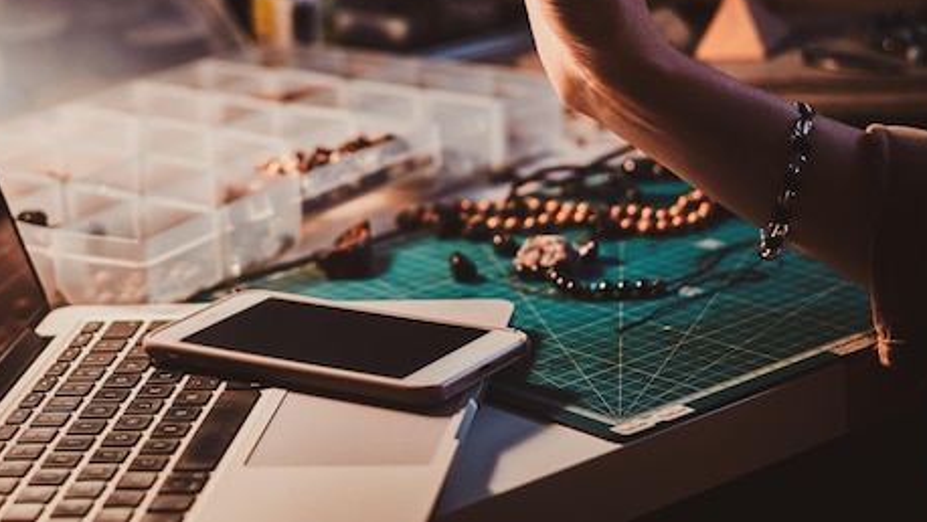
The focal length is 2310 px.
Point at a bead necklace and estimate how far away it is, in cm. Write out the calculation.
Location: (567, 215)
Opposite edges: (397, 227), (721, 215)
Size in the image = √((721 - 397)² + (227 - 215)²) = 324 px
Actual size ≈ 16.3 cm
Depth = focal length · actual size / size in the image = 2310 · 16.3 / 324 = 116.2 cm
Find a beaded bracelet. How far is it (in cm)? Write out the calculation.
Location: (790, 185)
Opposite edges: (768, 259), (810, 106)
Size in the image = √((810 - 768)² + (259 - 106)²) = 159 px
Actual size ≈ 6.9 cm
Depth = focal length · actual size / size in the image = 2310 · 6.9 / 159 = 100.2 cm
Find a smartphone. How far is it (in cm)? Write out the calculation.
Location: (339, 346)
Opposite edges: (152, 334), (517, 359)
Size in the image = √((517 - 152)² + (359 - 334)²) = 366 px
Actual size ≈ 14.8 cm
Depth = focal length · actual size / size in the image = 2310 · 14.8 / 366 = 93.4 cm
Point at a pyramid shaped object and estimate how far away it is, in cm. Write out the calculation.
Location: (739, 31)
Opposite edges: (695, 49), (776, 17)
Size in the image = √((776 - 695)² + (49 - 17)²) = 87 px
Actual size ≈ 5.1 cm
Depth = focal length · actual size / size in the image = 2310 · 5.1 / 87 = 135.4 cm
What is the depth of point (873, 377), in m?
0.994
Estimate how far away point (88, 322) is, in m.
0.994
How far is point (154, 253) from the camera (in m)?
1.054
